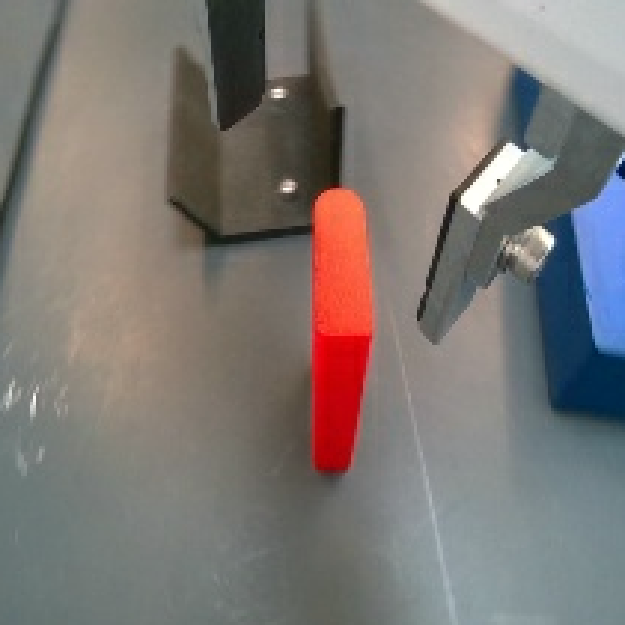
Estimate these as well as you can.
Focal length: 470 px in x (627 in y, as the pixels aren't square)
Between the spot at pixel <489, 528> and the red block near <340, 328>, the one that comes first in depth is the red block near <340, 328>.
Between the spot at pixel <150, 191> and the spot at pixel <433, 572>, the one that comes first in depth is the spot at pixel <433, 572>.
Between the spot at pixel <263, 239> and the spot at pixel <498, 587>, the one that comes first in depth is the spot at pixel <498, 587>.
